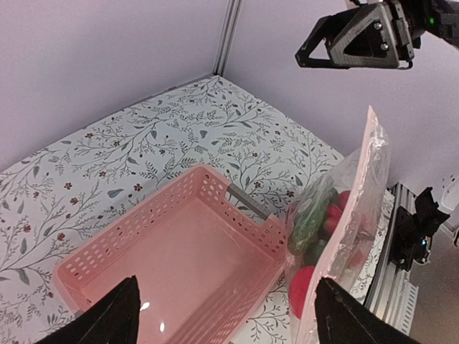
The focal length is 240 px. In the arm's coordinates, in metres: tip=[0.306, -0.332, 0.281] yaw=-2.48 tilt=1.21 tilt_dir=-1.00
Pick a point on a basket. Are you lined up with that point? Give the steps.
Basket: pixel (204, 264)
Where the gripper would land if it went straight down: (183, 334)
Gap right in the image ≈ 0.026 m
Gap up in the image ≈ 0.115 m
Image right, in the arm's axes = (cos(yaw), sin(yaw)) = (cos(-2.48), sin(-2.48)) = (-0.789, -0.614)
Image up, in the arm's axes = (-sin(yaw), cos(yaw)) = (0.614, -0.789)
Move = gap right × image right + gap up × image up = 0.026 × (-0.789, -0.614) + 0.115 × (0.614, -0.789) = (0.050, -0.107) m
Target = tip + move = (0.306, -0.332) + (0.050, -0.107) = (0.356, -0.439) m
Length of the move = √(0.050² + (-0.107)²) = 0.118 m
Lined up (within 0.02 m)? 0.118 ≥ 0.02, so no
